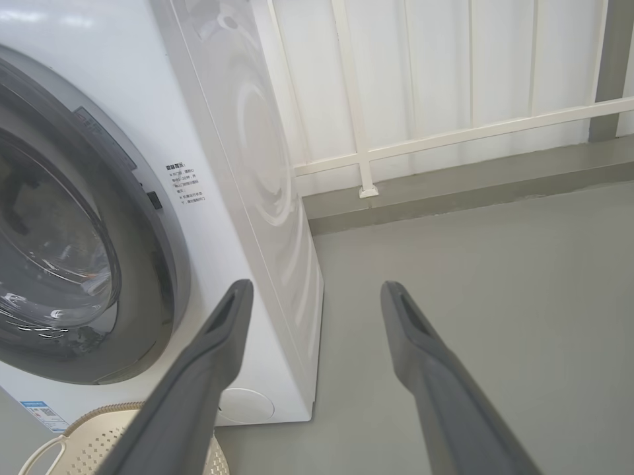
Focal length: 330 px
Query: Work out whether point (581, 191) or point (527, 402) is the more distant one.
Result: It's point (581, 191).
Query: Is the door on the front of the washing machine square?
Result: No, the washing machine's door is round.
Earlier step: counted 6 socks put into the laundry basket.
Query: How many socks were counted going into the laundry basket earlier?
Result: 6 socks
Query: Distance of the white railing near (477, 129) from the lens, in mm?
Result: That's 1287mm.
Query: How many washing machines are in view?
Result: One
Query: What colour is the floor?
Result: Grey
